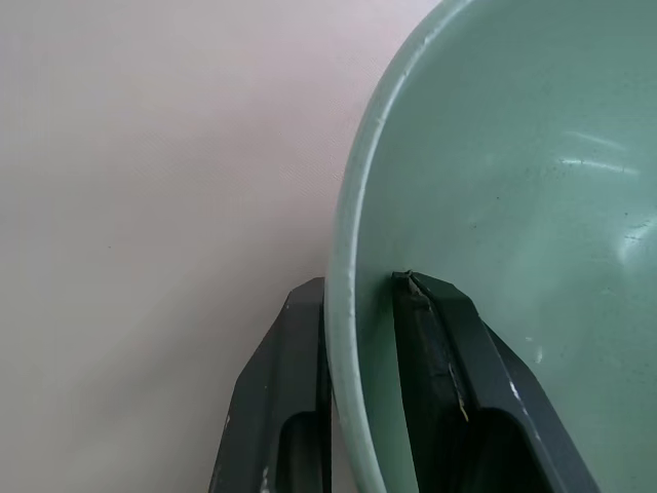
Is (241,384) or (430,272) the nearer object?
(241,384)

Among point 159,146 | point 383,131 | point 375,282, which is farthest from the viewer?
point 159,146

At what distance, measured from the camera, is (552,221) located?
0.115 m

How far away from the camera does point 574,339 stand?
4.40 inches

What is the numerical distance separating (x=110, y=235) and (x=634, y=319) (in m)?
0.146

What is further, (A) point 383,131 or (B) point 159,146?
(B) point 159,146

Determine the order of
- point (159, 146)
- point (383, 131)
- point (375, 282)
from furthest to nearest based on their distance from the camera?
point (159, 146) > point (375, 282) > point (383, 131)

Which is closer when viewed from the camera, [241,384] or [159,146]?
[241,384]

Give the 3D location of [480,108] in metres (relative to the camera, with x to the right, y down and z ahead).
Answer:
(0.037, -0.032, 0.094)

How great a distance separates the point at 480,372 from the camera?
0.199ft

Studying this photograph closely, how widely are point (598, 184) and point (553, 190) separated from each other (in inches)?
0.59

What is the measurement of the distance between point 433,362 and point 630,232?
0.092 m

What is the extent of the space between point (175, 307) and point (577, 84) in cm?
11.6

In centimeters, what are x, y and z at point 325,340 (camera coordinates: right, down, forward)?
(0.1, 1.5, 6.6)

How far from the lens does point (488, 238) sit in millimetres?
109

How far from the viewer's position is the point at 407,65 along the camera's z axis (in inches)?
2.37

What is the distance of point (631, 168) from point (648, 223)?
0.65 inches

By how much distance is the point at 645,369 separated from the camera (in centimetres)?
11.1

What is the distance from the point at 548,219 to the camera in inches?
4.51

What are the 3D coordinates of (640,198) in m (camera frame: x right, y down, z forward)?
(0.093, -0.014, 0.117)

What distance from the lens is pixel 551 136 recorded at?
0.108m

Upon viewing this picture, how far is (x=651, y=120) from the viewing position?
107mm

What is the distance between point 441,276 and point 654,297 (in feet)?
0.209
